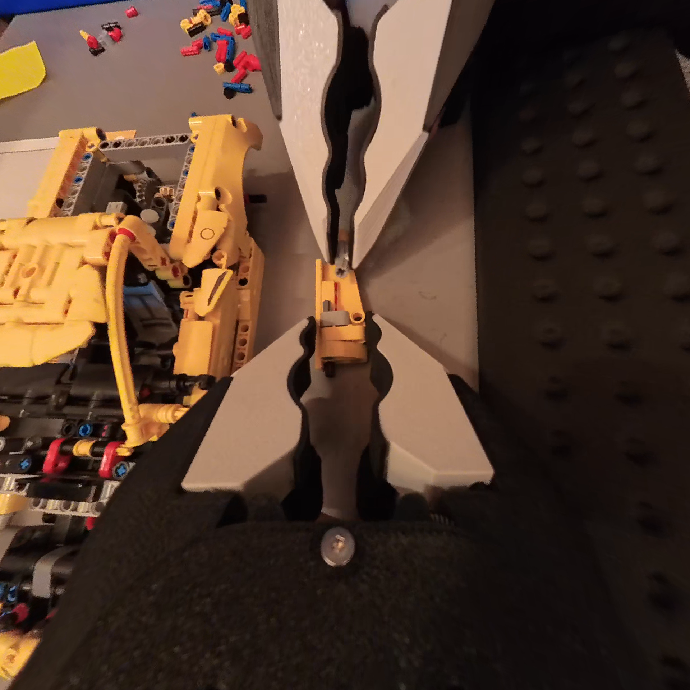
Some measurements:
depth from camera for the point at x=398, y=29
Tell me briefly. 10.4 cm.
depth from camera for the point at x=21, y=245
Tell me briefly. 11.5 cm.
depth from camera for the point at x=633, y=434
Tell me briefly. 10.8 cm.
